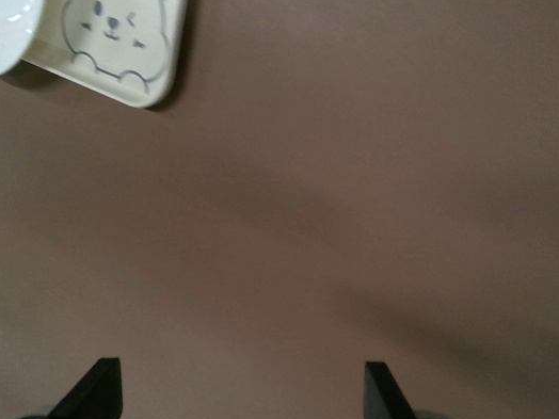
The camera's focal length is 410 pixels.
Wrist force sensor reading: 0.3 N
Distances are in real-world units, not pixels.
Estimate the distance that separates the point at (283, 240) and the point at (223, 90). About 115 mm
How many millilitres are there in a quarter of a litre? 250 millilitres
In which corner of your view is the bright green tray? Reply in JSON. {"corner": "top left", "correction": "the tray is cream, not bright green"}
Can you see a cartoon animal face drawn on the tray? Yes, there is a cartoon animal face drawn on it.
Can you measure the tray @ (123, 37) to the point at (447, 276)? About 292 mm
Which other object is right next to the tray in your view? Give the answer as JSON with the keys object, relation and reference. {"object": "round white glossy item", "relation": "next to", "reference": "tray"}
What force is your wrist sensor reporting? 0.3 N
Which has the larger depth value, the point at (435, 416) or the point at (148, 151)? The point at (148, 151)
